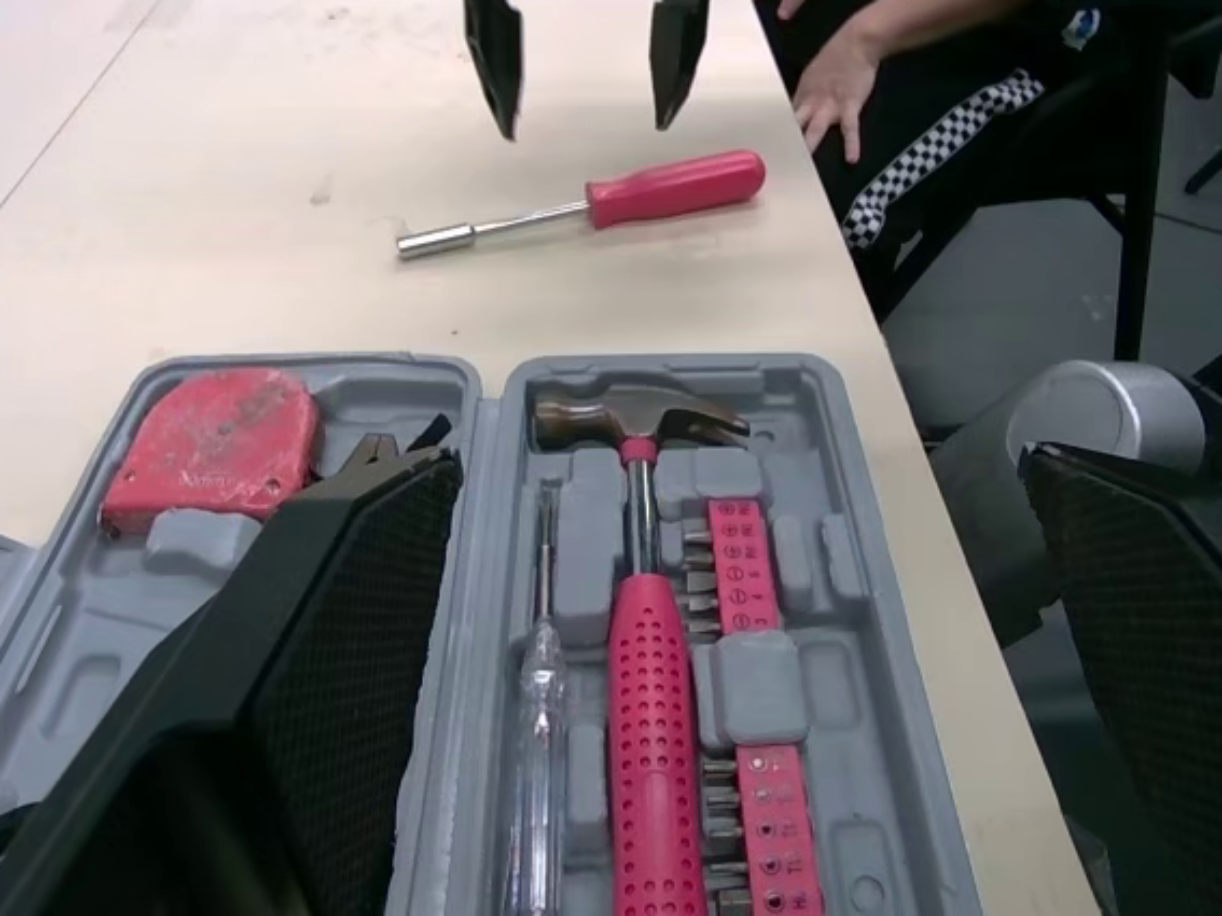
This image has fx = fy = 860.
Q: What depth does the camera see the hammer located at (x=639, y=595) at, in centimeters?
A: Approximately 23.9 centimeters
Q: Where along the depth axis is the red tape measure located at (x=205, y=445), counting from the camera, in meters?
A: Approximately 0.271 meters
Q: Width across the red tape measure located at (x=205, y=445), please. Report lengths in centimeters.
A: Approximately 5.8 centimeters
